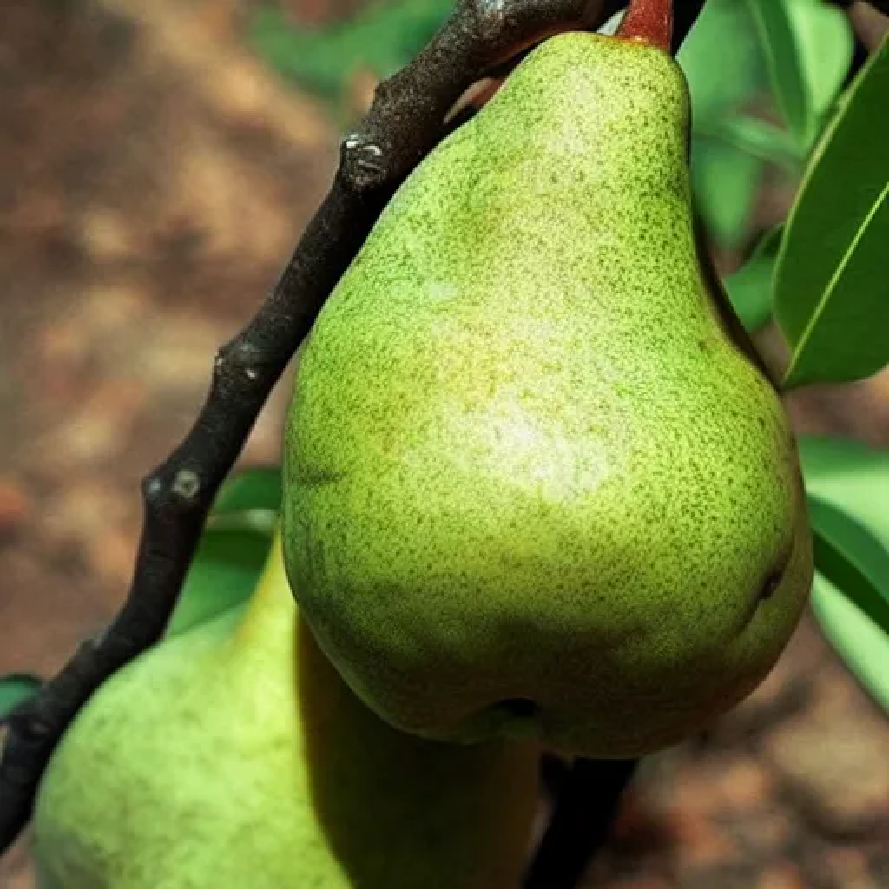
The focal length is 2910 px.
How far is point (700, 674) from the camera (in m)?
0.418
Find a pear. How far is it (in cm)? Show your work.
Location: (544, 436)
Endpoints: (549, 40), (549, 744)
Apparent size = 744 − 40 = 704 px
True size ≈ 10.0 cm
Distance from the camera = focal length × true size / apparent size = 2910 × 10.0 / 704 = 41.3 cm
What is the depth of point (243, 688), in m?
0.485
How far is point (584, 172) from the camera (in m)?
0.425
